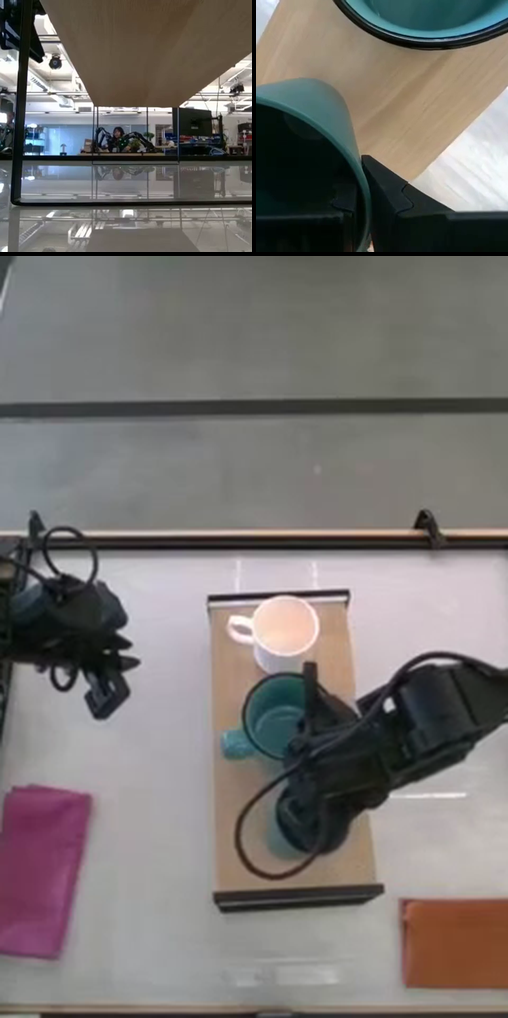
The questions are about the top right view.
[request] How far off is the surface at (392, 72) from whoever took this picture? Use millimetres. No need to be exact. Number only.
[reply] 199
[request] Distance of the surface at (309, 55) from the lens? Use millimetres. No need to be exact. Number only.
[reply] 199
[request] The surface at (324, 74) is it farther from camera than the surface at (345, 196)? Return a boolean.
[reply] true
